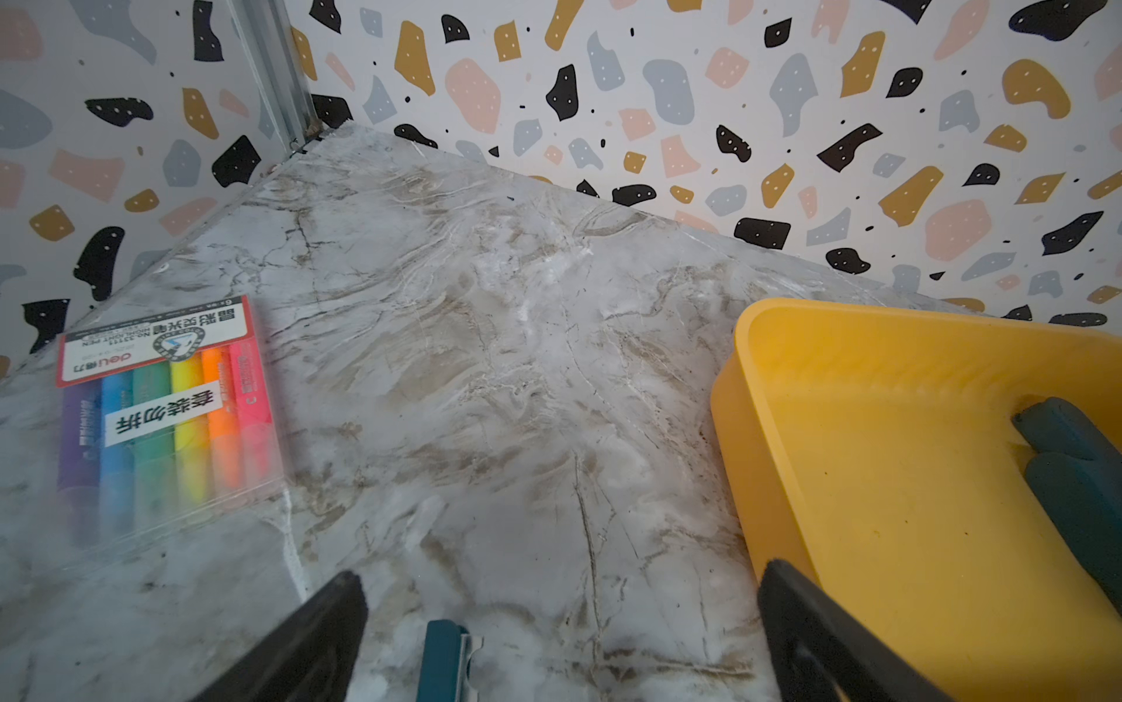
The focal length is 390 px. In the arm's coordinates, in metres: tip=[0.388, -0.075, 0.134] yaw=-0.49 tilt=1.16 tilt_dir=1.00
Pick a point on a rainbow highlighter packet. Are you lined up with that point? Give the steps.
Rainbow highlighter packet: at (169, 449)
Spot straight below the gripper: (511, 646)
Gap right in the image ≈ -0.180 m
Gap up in the image ≈ 0.076 m
Image right, in the arm's axes = (cos(yaw), sin(yaw)) = (cos(-0.49), sin(-0.49)) = (0.882, -0.471)
Image up, in the arm's axes = (-sin(yaw), cos(yaw)) = (0.471, 0.882)
Move = gap right × image right + gap up × image up = -0.180 × (0.882, -0.471) + 0.076 × (0.471, 0.882) = (-0.123, 0.152) m
Goal = tip + move = (0.388, -0.075) + (-0.123, 0.152) = (0.265, 0.077) m
Length of the move = √((-0.123)² + 0.152²) = 0.196 m
Lined up (within 0.02 m)? 0.196 ≥ 0.02, so no
